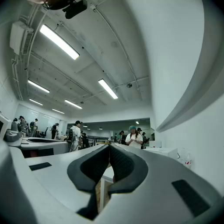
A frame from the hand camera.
### I want to know how far the microwave near (163, 151) is from the camera. [meters]
0.60

### Compare pixel (64, 132) with pixel (130, 73): which one is closer to the camera?
pixel (130, 73)

### Is pixel (95, 85) or pixel (113, 131) the nearer one?
pixel (95, 85)

